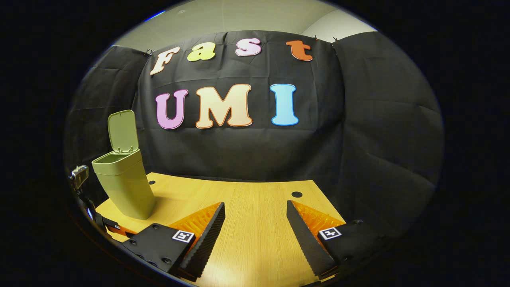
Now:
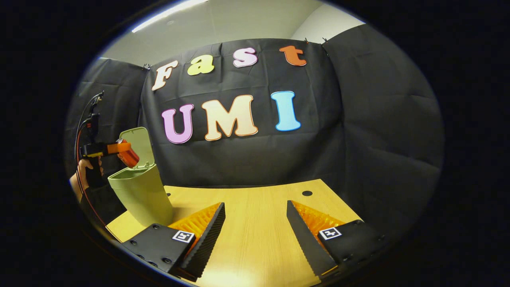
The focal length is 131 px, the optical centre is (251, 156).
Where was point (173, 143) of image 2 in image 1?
[164, 128]
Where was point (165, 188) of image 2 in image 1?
[149, 175]
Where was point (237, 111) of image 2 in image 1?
[232, 100]
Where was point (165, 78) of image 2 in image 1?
[164, 63]
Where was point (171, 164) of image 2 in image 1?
[159, 150]
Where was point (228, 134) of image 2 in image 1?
[220, 123]
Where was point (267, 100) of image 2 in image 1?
[266, 91]
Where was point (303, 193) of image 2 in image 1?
[292, 193]
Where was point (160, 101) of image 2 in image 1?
[156, 85]
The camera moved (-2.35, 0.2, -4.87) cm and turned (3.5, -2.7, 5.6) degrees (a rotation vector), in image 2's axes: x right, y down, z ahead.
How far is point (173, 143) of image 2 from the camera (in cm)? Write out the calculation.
Match in image 1: (164, 128)
Lens distortion: too large to triangulate
Depth ≈ 91.1 cm
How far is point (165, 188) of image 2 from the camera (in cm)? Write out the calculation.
Match in image 1: (149, 175)
Lens distortion: too large to triangulate
Depth ≈ 82.9 cm
